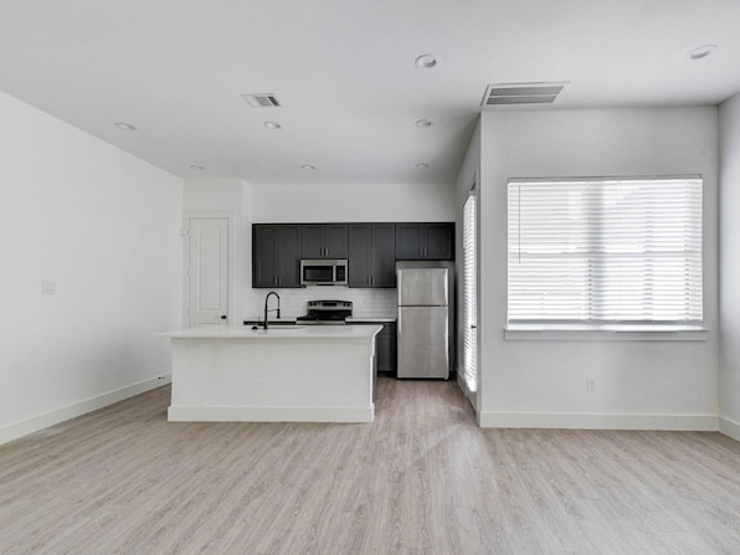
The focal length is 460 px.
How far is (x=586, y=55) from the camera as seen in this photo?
309 cm

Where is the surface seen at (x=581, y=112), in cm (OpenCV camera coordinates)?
(185, -144, 406)

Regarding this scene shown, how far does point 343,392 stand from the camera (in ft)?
13.9

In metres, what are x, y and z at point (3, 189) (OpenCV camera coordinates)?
(-2.96, -0.71, 3.66)

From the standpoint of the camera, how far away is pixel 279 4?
2.51 meters

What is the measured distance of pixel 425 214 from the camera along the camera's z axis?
22.6 feet

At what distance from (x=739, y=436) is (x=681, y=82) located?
2.80m

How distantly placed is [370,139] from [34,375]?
151 inches

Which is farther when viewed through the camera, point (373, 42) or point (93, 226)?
point (93, 226)

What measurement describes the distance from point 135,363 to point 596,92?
546 centimetres

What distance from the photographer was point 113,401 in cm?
496

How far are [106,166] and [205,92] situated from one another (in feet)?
6.51

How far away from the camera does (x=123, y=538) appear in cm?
223

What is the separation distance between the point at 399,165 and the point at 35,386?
4500 millimetres

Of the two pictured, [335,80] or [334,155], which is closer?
[335,80]

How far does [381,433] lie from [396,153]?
3.14m

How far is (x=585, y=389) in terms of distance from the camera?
13.2 ft

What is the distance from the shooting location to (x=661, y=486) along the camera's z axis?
2.87 meters

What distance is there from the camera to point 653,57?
3.13m

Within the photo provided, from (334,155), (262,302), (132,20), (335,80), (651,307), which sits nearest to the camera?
(132,20)

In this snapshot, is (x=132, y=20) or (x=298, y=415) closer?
(x=132, y=20)

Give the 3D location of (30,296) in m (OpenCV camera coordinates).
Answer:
(-2.92, 0.16, 3.91)

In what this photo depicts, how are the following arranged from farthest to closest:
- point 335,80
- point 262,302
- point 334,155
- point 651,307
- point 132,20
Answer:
point 262,302
point 334,155
point 651,307
point 335,80
point 132,20
